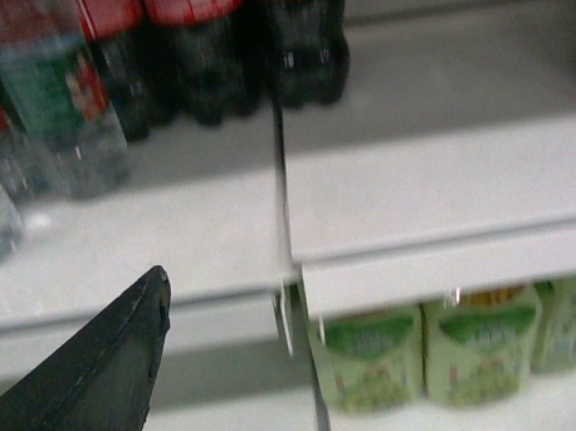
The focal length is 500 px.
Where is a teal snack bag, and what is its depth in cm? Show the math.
Position in the image: (366, 357)
Edges: (315, 371), (421, 353)
Size in the image = √((421 - 315)² + (371 - 353)²) = 108 px
Actual size ≈ 9.4 cm
Distance = focal length × actual size / size in the image = 500 × 9.4 / 108 = 43.5 cm
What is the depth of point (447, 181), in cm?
33.8
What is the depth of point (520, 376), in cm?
43.6
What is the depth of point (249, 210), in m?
0.350
